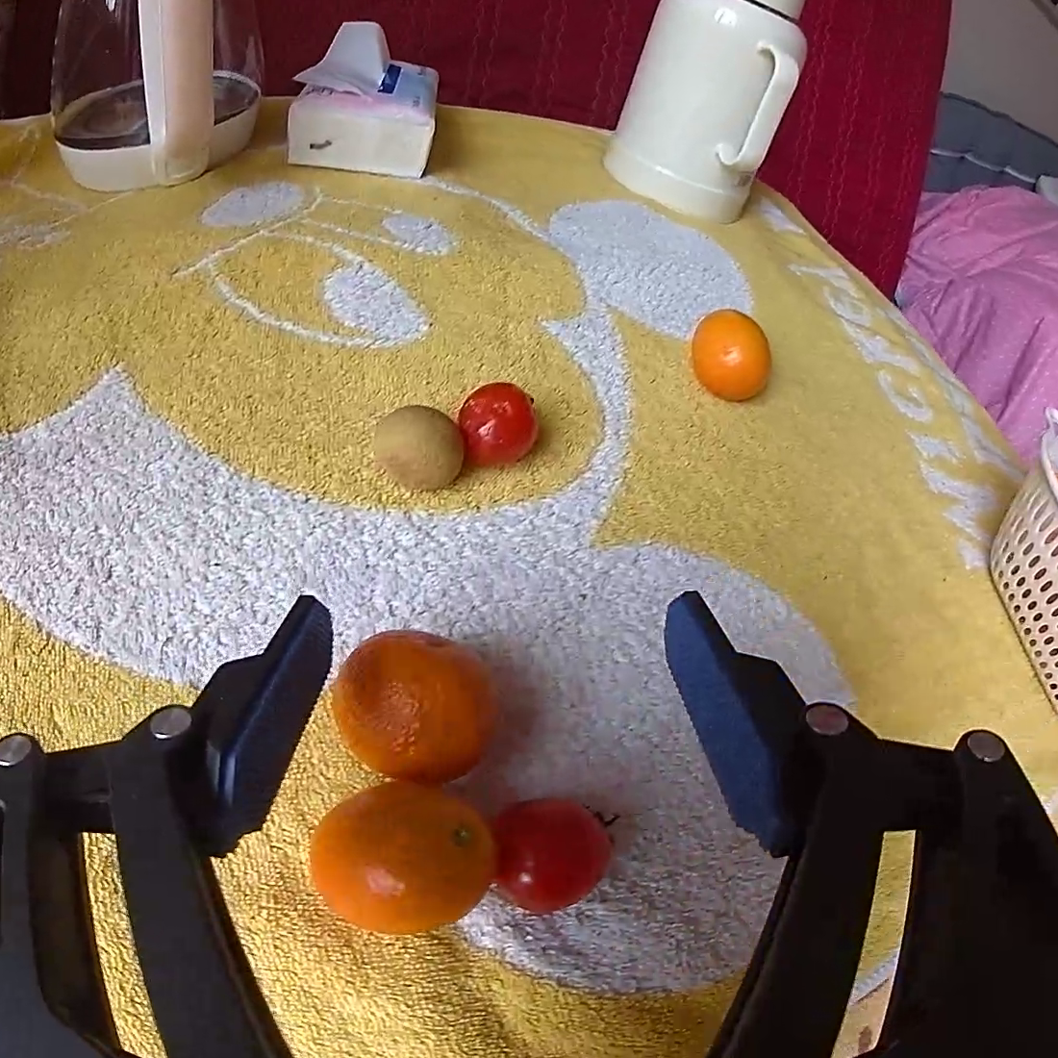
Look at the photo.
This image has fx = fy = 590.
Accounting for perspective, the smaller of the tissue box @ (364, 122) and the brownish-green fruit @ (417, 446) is the brownish-green fruit.
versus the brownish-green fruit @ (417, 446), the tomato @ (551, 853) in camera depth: closer
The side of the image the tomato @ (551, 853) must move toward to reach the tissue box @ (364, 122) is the left.
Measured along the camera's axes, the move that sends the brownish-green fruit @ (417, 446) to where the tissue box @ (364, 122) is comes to 0.059 m left, 0.204 m up and 0.140 m forward.
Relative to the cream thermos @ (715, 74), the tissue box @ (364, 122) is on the left in the image.
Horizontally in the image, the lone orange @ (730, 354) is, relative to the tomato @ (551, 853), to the right.
